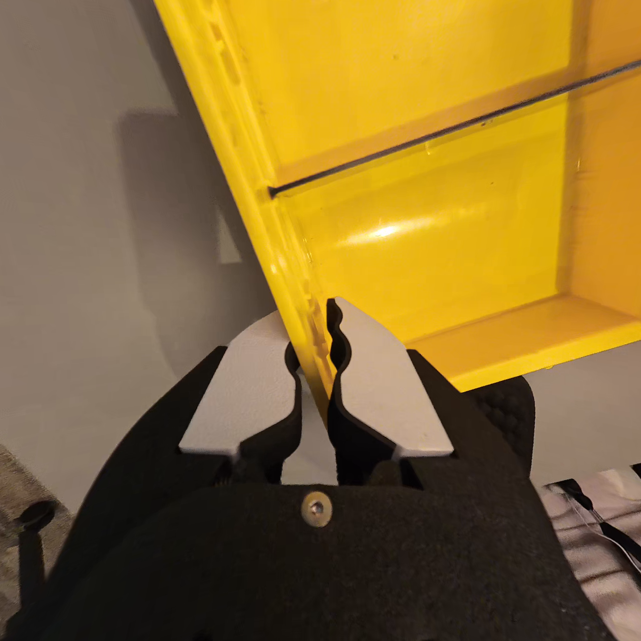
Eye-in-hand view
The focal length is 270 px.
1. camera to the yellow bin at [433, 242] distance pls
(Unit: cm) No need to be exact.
About 19 centimeters.
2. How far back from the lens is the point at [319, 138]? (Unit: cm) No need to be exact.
About 16 centimeters.
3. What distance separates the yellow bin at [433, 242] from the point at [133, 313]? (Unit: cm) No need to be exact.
About 22 centimeters.
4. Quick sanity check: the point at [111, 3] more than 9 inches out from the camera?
Nope.
